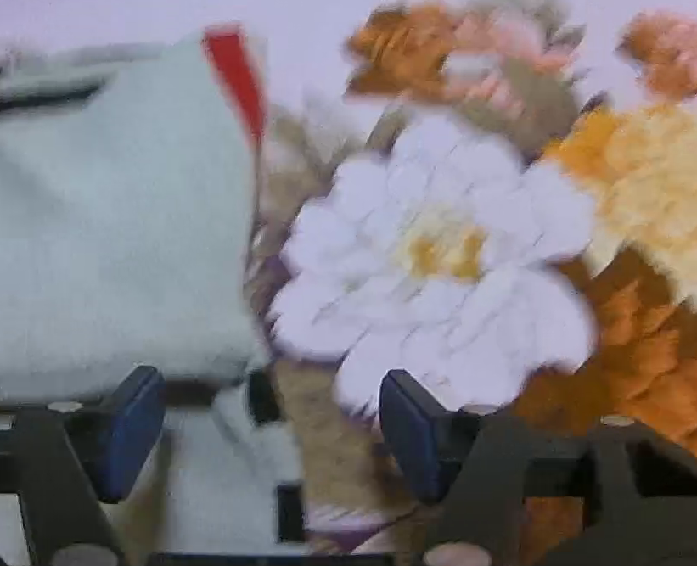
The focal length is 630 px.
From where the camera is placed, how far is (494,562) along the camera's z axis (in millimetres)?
61

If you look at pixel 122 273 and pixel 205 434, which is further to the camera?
pixel 122 273

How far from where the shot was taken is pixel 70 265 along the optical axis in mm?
205

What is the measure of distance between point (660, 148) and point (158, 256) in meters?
0.214

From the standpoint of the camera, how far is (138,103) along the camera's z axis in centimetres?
27.0

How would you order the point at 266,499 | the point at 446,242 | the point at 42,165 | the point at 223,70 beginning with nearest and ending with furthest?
the point at 266,499 < the point at 446,242 < the point at 42,165 < the point at 223,70

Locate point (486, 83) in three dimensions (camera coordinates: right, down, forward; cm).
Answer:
(6.8, -9.4, 28.8)

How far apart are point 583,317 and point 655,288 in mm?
33

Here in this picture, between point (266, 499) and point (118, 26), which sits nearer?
point (266, 499)

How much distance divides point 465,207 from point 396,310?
5.5cm

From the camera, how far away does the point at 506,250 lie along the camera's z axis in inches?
8.53

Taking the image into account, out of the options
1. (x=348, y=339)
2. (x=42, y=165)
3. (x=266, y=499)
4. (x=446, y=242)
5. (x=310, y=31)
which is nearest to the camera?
(x=266, y=499)

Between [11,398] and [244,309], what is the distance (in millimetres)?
78

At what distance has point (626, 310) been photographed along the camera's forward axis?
19.9cm

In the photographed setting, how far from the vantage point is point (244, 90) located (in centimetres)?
27.5

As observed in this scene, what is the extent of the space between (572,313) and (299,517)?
0.354ft

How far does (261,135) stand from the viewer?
26.1cm

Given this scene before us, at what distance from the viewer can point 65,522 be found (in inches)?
2.47

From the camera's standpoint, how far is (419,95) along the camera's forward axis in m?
0.283

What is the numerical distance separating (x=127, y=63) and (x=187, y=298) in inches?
6.65

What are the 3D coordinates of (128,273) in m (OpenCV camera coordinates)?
(-0.073, -0.003, 0.201)

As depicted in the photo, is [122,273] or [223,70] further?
[223,70]

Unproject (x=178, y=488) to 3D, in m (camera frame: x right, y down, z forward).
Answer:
(-0.043, 0.054, 0.154)
